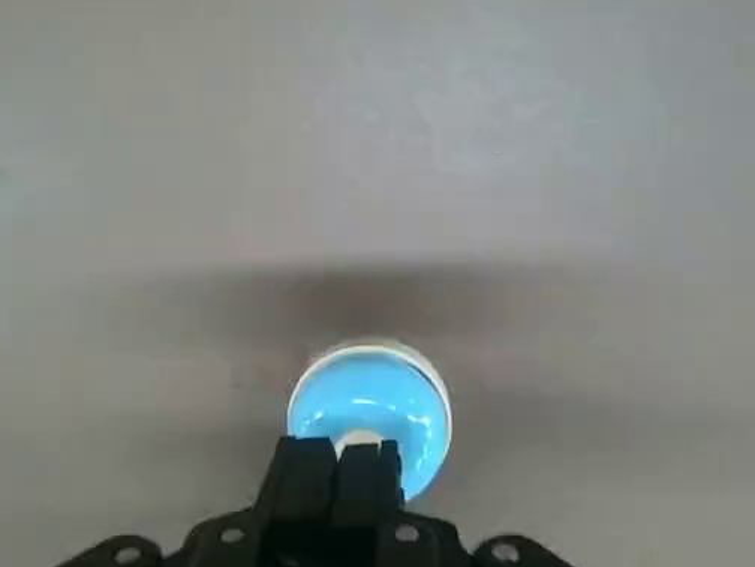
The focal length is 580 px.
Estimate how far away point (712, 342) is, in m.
0.218
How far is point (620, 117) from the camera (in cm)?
20.7
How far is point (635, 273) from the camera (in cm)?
21.5
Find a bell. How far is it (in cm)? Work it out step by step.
Location: (360, 405)
Opposite edges: (308, 368), (448, 445)
Apparent size = √((448 − 308)² + (445 − 368)²) = 160 px
Actual size ≈ 5.9 cm
Depth = focal length × actual size / apparent size = 580 × 5.9 / 160 = 21.4 cm
